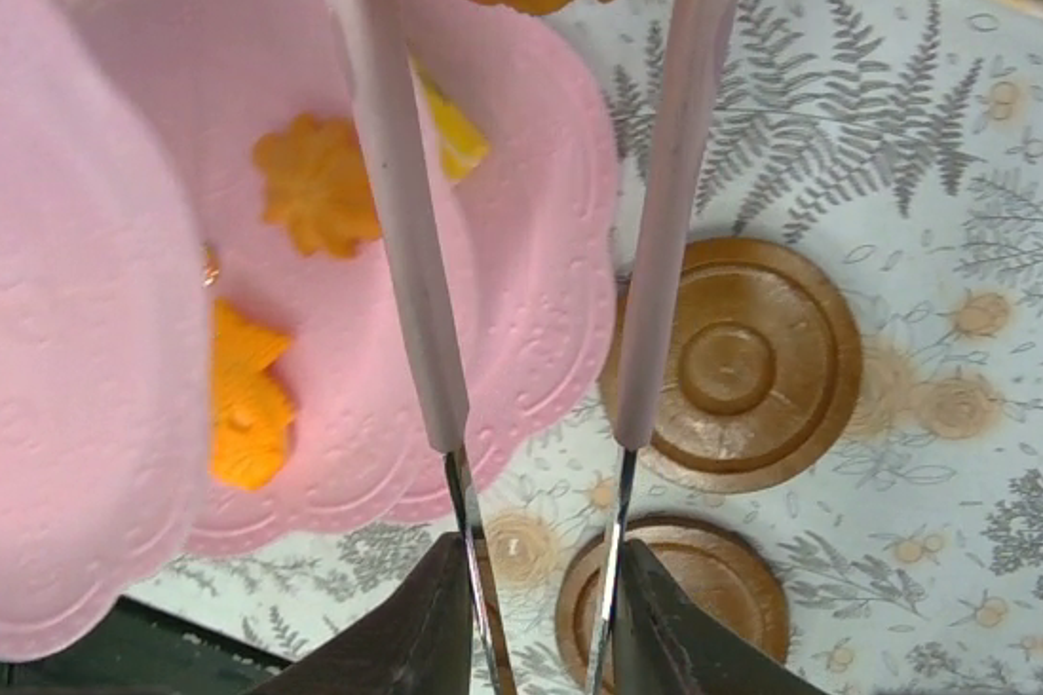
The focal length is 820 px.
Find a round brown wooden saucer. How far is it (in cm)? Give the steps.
Location: (762, 369)
Edge pixels: (736, 491), (787, 250)
Apparent size = sqrt((787 - 736)^2 + (491 - 250)^2) = 246 px
True size ≈ 10.4 cm
Distance = focal length * true size / apparent size = 820 * 10.4 / 246 = 34.7 cm
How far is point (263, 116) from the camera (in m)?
0.248
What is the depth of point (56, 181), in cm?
15.8
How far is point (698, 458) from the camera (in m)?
0.361
